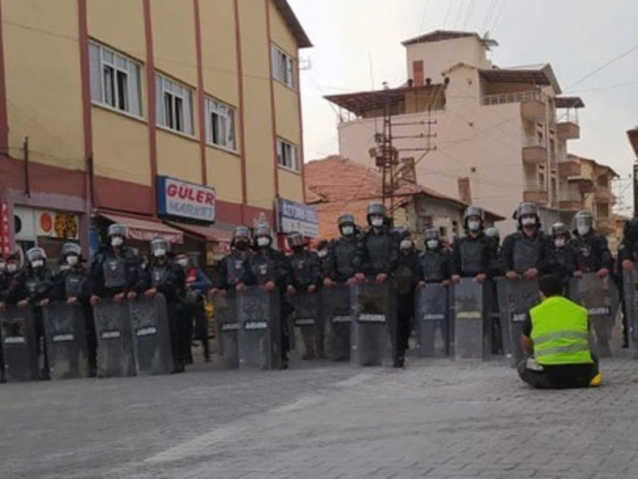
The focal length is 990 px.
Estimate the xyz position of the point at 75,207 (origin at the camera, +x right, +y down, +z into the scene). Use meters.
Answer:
(-5.27, -0.69, 21.54)

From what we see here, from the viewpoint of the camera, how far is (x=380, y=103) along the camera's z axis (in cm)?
7068

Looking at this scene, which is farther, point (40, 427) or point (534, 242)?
point (534, 242)

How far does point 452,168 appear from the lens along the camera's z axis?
228ft

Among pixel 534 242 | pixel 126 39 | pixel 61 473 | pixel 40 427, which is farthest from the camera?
pixel 126 39

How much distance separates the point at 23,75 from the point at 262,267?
8211 millimetres

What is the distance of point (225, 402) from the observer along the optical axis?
34.8 ft

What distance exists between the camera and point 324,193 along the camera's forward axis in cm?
5144

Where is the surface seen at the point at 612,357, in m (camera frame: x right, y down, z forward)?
(3.92, 1.58, 13.26)

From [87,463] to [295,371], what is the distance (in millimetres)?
6633

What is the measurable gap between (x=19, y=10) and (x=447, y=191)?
169ft

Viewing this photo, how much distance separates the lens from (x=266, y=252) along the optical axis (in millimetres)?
14851

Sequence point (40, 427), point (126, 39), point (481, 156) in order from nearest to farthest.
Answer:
point (40, 427) → point (126, 39) → point (481, 156)

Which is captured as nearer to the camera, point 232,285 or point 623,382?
point 623,382

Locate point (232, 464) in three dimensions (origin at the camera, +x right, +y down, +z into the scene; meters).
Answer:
(-0.61, 1.57, 6.92)

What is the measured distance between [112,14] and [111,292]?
11.2m

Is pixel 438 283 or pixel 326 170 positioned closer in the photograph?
pixel 438 283

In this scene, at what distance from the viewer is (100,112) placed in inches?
898

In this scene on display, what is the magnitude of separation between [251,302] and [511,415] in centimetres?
654

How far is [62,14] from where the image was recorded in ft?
71.0

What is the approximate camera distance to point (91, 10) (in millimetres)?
22813

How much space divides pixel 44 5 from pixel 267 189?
1412 cm

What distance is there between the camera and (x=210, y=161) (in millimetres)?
29264
